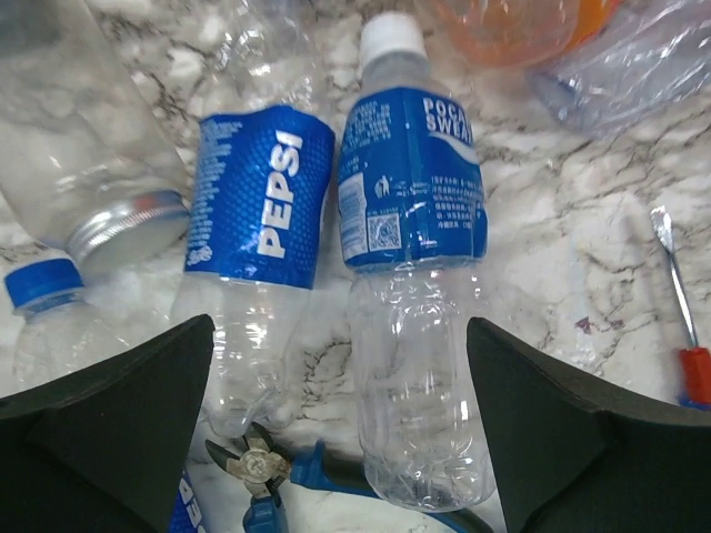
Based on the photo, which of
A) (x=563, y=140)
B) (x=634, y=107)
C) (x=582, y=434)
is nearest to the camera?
(x=582, y=434)

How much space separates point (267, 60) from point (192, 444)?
211 millimetres

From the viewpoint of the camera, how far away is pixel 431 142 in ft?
0.560

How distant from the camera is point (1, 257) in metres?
0.238

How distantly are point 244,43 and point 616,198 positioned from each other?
8.34 inches

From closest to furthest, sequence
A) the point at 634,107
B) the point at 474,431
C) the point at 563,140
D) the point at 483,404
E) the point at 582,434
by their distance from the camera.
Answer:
1. the point at 582,434
2. the point at 483,404
3. the point at 474,431
4. the point at 634,107
5. the point at 563,140

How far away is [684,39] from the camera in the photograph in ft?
0.616

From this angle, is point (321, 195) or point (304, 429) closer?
point (321, 195)

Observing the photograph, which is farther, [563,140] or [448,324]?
[563,140]

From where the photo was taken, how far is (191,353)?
0.423ft

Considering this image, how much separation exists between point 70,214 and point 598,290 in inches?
9.81

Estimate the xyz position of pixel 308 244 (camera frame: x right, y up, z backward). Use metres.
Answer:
(-0.023, 0.012, -0.194)

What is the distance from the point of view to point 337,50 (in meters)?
0.229

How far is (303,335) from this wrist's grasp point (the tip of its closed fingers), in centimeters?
8.8

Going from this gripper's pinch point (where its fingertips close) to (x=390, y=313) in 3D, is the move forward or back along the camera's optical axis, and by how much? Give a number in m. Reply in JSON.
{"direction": "forward", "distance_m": 0.029}

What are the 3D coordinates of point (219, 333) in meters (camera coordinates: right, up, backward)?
(-0.059, -0.026, -0.182)

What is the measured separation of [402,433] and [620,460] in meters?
0.116

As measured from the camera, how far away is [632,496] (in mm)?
63

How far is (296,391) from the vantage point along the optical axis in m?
0.234

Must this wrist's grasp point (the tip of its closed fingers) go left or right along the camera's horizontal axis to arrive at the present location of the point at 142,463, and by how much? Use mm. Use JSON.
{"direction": "left", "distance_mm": 43}

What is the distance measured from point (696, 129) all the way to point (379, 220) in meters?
0.182

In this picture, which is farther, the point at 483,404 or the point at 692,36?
the point at 692,36

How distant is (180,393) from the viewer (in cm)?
12.1

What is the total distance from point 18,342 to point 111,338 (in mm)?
54

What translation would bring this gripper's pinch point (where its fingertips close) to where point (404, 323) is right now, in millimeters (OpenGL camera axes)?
(25, -2, -27)

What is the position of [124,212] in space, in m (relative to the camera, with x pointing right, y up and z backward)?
(-0.097, 0.025, -0.179)

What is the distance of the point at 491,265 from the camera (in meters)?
0.228
